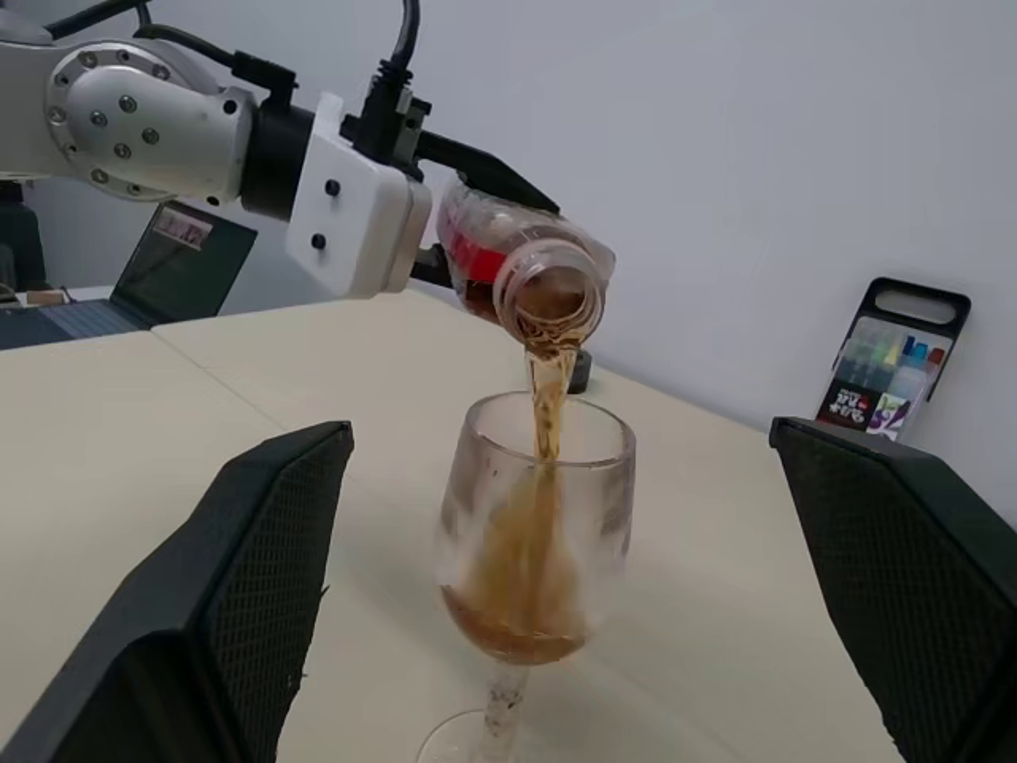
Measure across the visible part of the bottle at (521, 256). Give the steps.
Real span ≈ 4.3 cm
Edges: (498, 324), (538, 211)
Span in the image = √((538 − 498)² + (324 − 211)²) = 120 px
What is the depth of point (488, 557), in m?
0.206
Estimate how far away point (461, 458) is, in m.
0.211
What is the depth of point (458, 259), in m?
0.224
